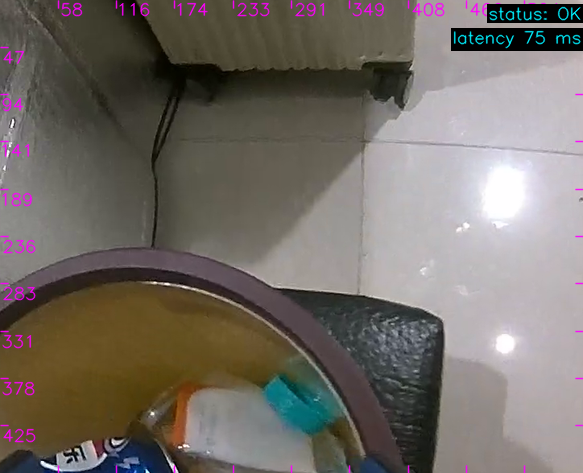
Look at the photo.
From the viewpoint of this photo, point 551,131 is 78.4 cm away.
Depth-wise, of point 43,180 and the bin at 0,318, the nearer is the bin at 0,318.
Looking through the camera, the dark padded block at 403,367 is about 49.2 cm away.
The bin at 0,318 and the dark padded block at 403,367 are 33.6 cm apart.
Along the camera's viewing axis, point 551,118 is 79.0 cm out.
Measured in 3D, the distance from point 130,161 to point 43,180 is 21.2 cm.
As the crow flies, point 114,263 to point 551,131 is 71.1 cm.
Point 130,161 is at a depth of 71.7 cm.
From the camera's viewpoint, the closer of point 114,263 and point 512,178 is point 114,263.
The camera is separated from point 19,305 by 26.3 cm.
